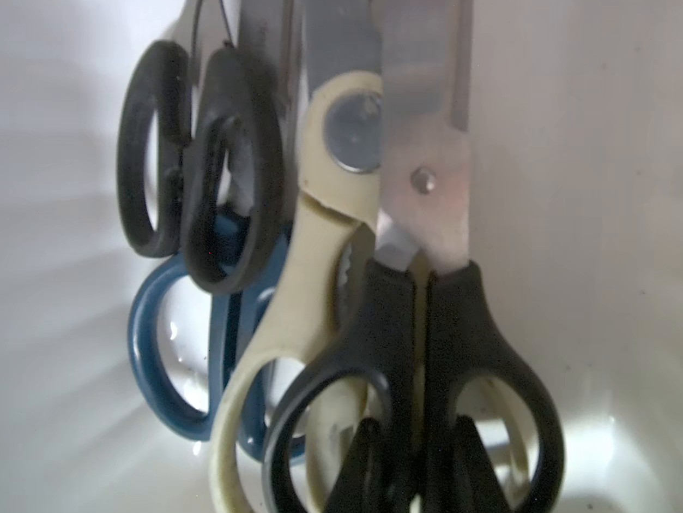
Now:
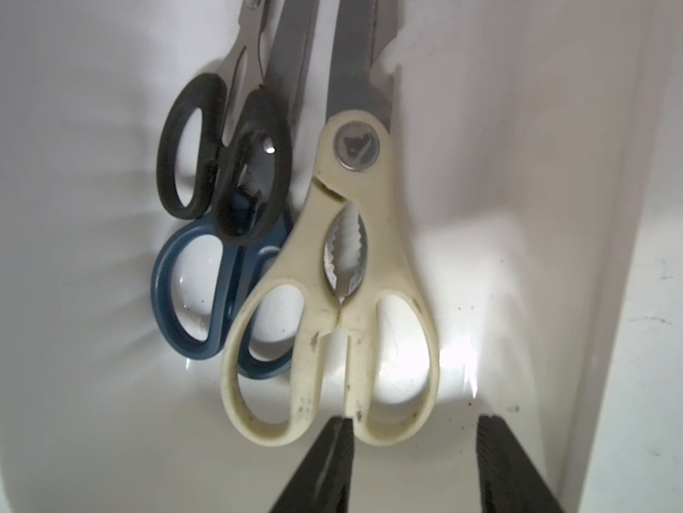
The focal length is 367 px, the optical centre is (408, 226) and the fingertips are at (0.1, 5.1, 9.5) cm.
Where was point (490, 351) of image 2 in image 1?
[631, 437]
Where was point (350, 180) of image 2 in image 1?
[355, 190]
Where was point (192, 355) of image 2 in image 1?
[193, 435]
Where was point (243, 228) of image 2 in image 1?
[232, 265]
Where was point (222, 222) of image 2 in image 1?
[197, 262]
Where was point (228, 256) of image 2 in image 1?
[217, 306]
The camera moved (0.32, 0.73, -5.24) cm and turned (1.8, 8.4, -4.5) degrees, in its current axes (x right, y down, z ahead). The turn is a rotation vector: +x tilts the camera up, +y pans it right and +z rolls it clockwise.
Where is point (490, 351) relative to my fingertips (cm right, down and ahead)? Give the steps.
Match in image 1: (631, 437)
Lens distortion: small
With the camera's turn undone = (631, 437) rotated by (-1.8, -8.4, 4.5) degrees = (550, 451)
Parallax in y = 451 − 351 = 100 px
Pixels from centre = 451 − 226 = 225 px
Depth = (focal length × move down − pixels from centre × move ahead) ÷ parallax = (367 × 0.73 − 225 × (-5.24)) ÷ 100 = (267.91 − (-1179)) ÷ 100 = 1446.91 ÷ 100 = 14.5 cm
Right of the camera ≈ 3.3 cm
Down from the camera ≈ 4.6 cm
From the fingertips = (right, down, depth) − fingertips = (3.3, 4.6, 14.5) − (0.1, 5.1, 9.5) = (3.2, -0.5, 5.0) cm
Between the fingers? no
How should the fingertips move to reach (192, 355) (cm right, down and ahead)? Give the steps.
Match in image 1: (193, 435)
Lens distortion: small
With the camera's turn undone = (193, 435) rotated by (-1.8, -8.4, 4.5) degrees = (89, 453)
Parallax in x = 89 − 192 = -103 px
Pixels from centre = 89 − 408 = -319 px
Depth = (focal length × move right − pixels from centre × move ahead) ÷ parallax = (367 × 0.32 − (-319) × (-5.24)) ÷ (-103) = (117.44 − 1671.56) ÷ (-103) = -1554.12 ÷ (-103) = 15.1 cm
Right of the camera ≈ -8.9 cm
Down from the camera ≈ 4.9 cm
From the fingertips = (right, down, depth) − fingertips = (-8.9, 4.9, 15.1) − (0.1, 5.1, 9.5) = (-9.0, -0.2, 5.6) cm
Between the fingers? no
